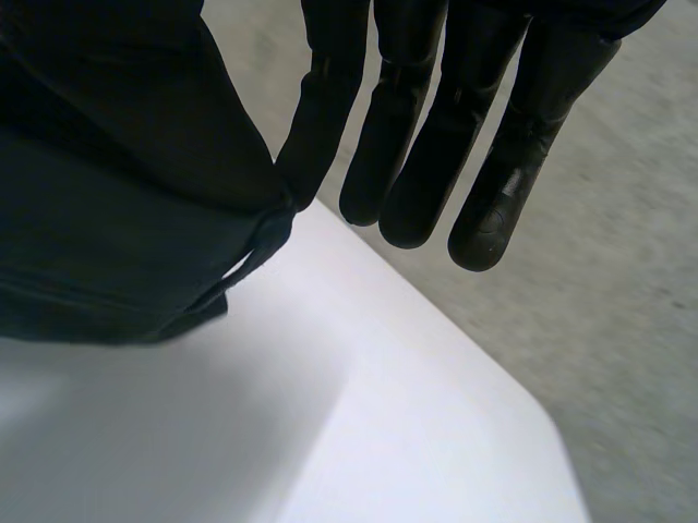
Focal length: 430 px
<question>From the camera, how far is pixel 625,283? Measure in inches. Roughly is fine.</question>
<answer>It's roughly 21 inches from the lens.</answer>
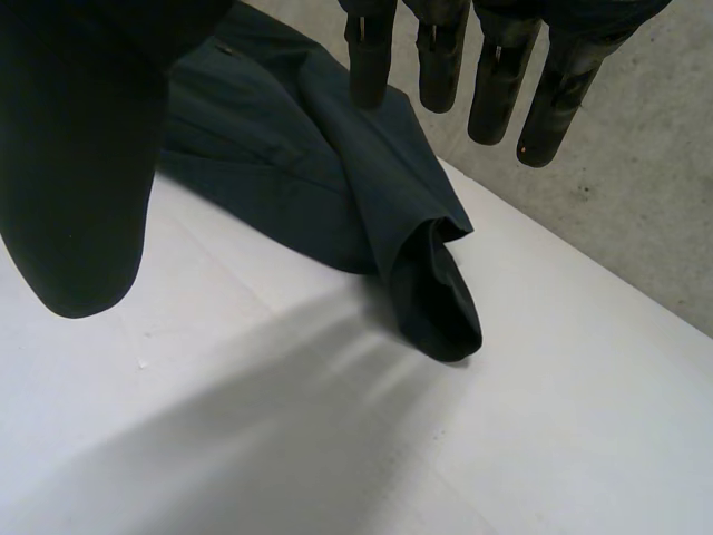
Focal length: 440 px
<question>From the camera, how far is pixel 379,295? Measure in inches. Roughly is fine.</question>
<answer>It's roughly 14 inches from the lens.</answer>
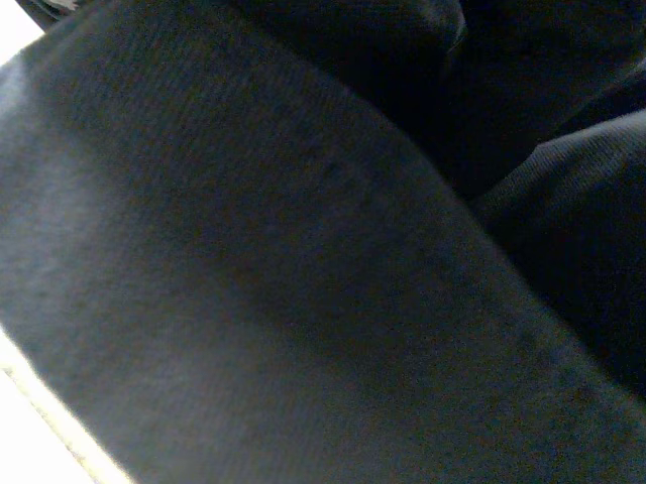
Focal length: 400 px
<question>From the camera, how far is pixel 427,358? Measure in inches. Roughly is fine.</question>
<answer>It's roughly 3 inches from the lens.</answer>
